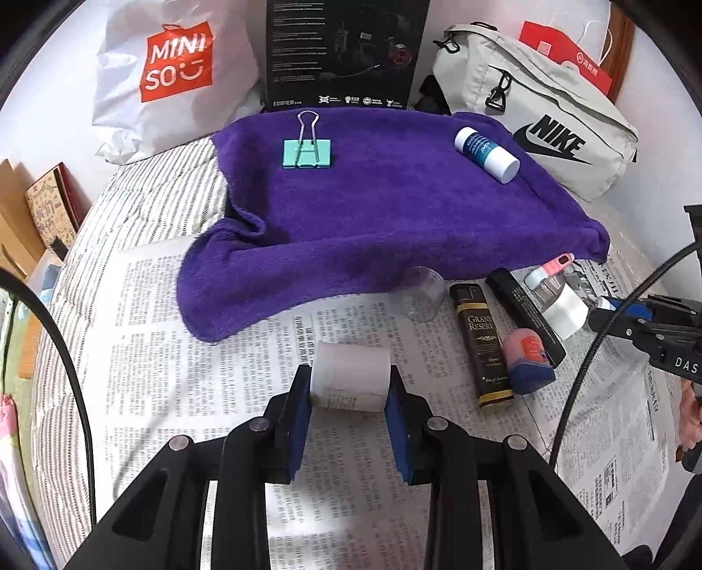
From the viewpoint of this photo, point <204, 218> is nineteen centimetres away.
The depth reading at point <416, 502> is ten centimetres.
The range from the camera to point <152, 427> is ten centimetres.
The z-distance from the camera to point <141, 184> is twenty-one centimetres.
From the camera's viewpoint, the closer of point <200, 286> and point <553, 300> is point <200, 286>.
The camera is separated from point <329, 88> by twenty-nine centimetres.
